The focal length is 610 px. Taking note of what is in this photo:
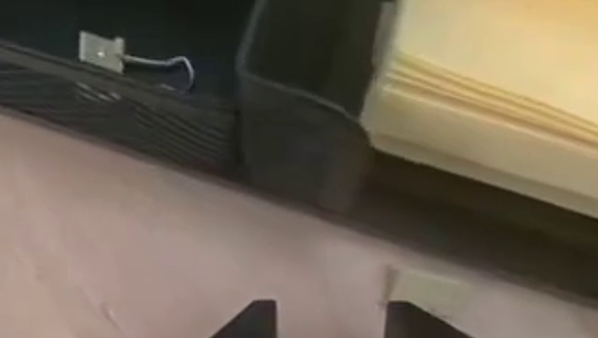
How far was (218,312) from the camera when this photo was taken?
0.125 metres

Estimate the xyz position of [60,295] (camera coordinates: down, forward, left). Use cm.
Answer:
(2.6, 12.3, 4.9)

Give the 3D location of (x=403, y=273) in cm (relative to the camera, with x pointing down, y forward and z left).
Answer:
(2.3, 13.1, -2.3)

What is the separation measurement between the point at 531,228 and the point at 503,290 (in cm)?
1.6

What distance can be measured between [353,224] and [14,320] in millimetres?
74

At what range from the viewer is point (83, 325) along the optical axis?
122mm

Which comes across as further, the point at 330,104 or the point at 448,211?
the point at 448,211

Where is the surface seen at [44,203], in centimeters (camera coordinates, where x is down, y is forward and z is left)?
(0.8, 13.0, 5.5)

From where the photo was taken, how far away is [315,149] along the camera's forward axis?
0.341 ft

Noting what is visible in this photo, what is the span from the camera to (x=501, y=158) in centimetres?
11.6

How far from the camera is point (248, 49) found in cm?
8.8

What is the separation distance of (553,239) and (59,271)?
0.107m

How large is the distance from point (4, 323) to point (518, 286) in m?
0.109

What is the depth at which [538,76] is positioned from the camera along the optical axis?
4.28 inches

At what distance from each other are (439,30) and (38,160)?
8.8cm

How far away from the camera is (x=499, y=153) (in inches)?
4.51

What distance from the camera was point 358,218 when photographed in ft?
0.439

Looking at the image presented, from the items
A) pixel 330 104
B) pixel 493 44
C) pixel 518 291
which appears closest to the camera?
pixel 330 104

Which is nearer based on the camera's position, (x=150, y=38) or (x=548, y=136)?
(x=548, y=136)

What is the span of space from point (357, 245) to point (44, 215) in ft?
0.222

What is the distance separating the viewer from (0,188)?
13.0cm

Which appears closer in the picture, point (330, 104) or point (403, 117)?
point (330, 104)

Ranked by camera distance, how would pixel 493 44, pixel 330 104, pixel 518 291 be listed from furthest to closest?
pixel 518 291 → pixel 493 44 → pixel 330 104
